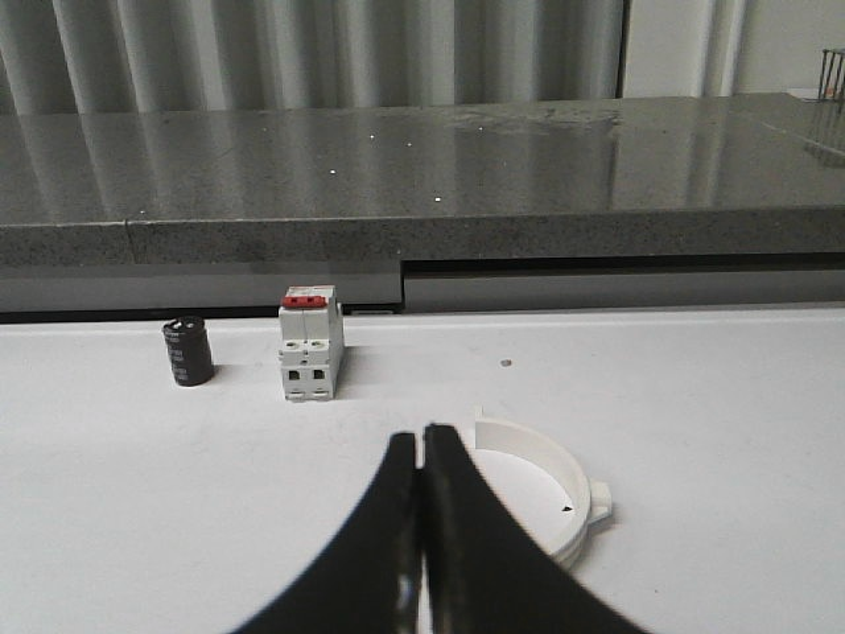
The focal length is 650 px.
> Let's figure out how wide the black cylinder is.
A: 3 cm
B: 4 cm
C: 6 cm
A: 3 cm
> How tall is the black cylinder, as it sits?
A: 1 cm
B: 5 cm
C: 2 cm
B: 5 cm
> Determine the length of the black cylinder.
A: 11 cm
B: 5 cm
B: 5 cm
